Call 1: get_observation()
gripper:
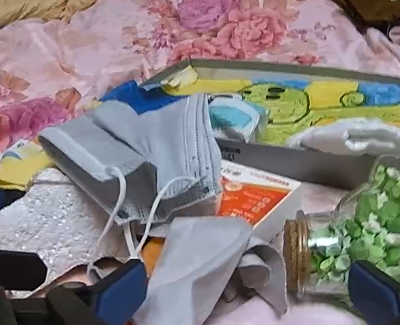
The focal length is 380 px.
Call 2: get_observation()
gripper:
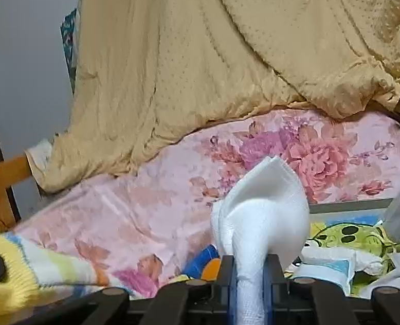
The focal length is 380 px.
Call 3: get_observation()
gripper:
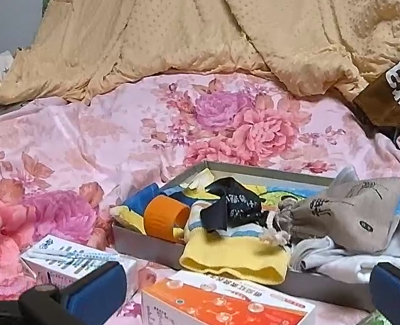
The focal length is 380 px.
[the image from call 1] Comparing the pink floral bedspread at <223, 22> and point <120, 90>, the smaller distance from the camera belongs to point <120, 90>.
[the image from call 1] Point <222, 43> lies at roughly 70.0 cm from the camera.
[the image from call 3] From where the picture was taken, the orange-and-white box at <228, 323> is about 26.5 cm away.
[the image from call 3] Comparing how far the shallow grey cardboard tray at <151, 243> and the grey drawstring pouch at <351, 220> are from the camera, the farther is the shallow grey cardboard tray.
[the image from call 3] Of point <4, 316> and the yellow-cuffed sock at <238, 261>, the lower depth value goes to point <4, 316>.
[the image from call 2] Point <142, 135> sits 97.8 cm from the camera.
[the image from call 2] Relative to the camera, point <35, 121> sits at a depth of 154.1 cm.
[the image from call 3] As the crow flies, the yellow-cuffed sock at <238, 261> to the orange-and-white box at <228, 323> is 7.3 cm.
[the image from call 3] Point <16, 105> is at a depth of 79.1 cm.
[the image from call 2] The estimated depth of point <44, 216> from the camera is 55.9 cm.
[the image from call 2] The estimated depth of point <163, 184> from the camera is 80.2 cm.
